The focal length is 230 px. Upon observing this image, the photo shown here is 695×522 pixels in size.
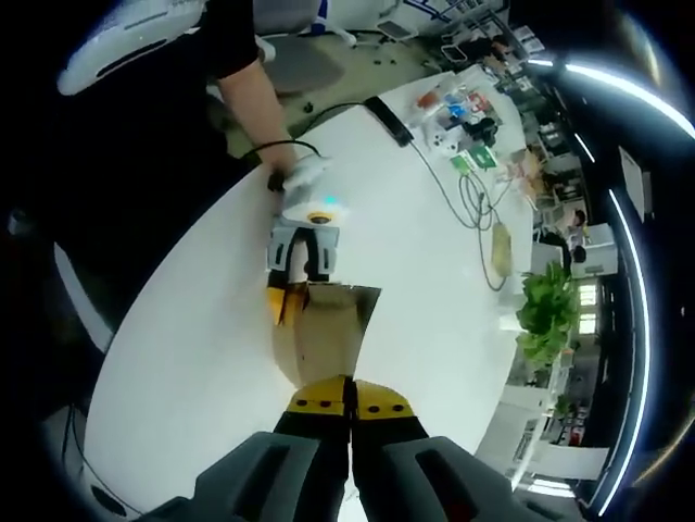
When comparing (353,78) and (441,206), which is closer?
(441,206)

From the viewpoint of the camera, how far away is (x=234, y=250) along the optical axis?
303mm

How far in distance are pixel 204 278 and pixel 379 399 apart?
0.296 m

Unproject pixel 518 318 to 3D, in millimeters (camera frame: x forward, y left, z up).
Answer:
(640, -549, -169)

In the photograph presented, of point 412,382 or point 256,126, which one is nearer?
point 256,126

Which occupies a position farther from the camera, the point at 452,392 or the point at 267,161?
the point at 452,392

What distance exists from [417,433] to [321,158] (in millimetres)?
257

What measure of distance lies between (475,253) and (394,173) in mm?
383

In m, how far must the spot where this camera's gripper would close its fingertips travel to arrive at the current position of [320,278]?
0.186

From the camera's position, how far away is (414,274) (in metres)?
0.504

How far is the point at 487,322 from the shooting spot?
699mm

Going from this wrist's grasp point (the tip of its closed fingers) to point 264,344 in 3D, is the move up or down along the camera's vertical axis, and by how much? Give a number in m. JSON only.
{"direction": "down", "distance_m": 0.058}

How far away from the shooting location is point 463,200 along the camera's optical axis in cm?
67.6

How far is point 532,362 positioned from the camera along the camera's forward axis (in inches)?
22.53

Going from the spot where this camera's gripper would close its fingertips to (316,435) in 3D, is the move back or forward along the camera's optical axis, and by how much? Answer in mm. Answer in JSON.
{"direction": "back", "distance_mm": 66}

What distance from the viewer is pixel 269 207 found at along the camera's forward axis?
340mm

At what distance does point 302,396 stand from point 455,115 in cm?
90.3

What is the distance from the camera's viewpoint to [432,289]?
1.761 ft

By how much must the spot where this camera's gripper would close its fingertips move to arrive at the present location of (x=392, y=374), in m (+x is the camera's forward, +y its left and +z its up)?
(0.316, -0.060, -0.166)

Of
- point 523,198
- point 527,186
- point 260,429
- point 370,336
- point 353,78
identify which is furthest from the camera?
point 353,78

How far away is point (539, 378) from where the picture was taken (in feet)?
7.895

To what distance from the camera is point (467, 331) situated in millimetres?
617

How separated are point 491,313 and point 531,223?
3.323 feet

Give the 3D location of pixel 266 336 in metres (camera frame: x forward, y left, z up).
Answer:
(0.317, 0.138, -0.102)

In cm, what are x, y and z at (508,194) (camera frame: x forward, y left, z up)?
(100.4, -80.9, 40.2)

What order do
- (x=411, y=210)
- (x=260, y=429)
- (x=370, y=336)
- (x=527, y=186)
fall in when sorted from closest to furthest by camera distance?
(x=260, y=429)
(x=370, y=336)
(x=411, y=210)
(x=527, y=186)

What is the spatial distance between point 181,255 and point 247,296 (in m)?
0.118
